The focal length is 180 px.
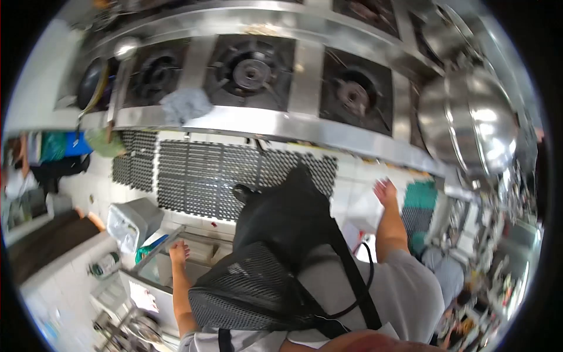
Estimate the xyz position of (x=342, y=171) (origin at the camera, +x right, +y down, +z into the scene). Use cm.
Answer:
(53.4, -9.7, 134.7)

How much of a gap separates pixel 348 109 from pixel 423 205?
1673 millimetres

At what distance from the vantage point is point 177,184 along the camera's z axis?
1.30 metres

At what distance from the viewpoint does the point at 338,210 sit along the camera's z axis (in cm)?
135.9

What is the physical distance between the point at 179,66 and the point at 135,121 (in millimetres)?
296

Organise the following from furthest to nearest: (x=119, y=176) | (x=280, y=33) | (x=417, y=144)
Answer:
1. (x=119, y=176)
2. (x=417, y=144)
3. (x=280, y=33)

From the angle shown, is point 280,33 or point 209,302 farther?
point 280,33

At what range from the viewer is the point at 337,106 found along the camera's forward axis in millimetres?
517

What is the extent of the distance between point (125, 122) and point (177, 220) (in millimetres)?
1014

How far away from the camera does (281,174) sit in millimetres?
1351

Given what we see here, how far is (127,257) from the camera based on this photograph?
1317mm

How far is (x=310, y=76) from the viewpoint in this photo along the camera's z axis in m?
0.50

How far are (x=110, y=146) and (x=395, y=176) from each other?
2.54 metres

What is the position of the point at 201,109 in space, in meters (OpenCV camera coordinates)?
(-0.227, -0.229, 0.493)

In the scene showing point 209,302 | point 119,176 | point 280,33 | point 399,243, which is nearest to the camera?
point 209,302

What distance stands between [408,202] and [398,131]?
131.0cm

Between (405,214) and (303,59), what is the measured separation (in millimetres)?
1721

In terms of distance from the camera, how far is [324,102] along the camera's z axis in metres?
0.52

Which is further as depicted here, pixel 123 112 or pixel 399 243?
pixel 123 112

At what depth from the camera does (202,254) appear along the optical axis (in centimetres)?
113.4

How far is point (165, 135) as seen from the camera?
47.49 inches

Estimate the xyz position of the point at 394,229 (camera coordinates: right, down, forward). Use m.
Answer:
(0.338, 0.131, 0.417)
